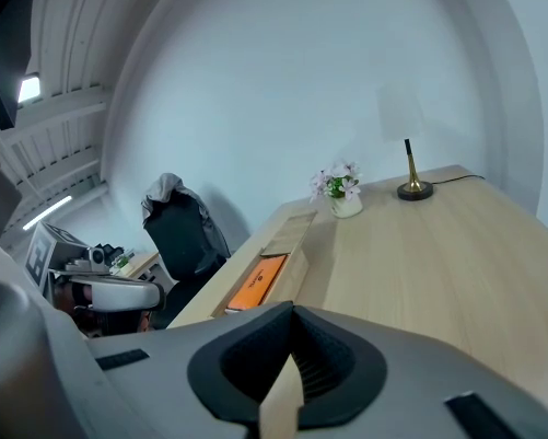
Checking: how far is the orange tissue pack at (255, 279) from my camera right now? 33.4cm.
Checking: how far is pixel (236, 105) from my camera right now? 90.6cm.
Checking: how far is pixel (175, 207) from my camera right now? 113.5cm.
Checking: how far is pixel (266, 227) from my camera right now? 82.6cm.
Checking: how far is pixel (259, 274) from my camera right now? 34.5cm.
Checking: how far is pixel (364, 260) from my camera right now? 34.1cm.
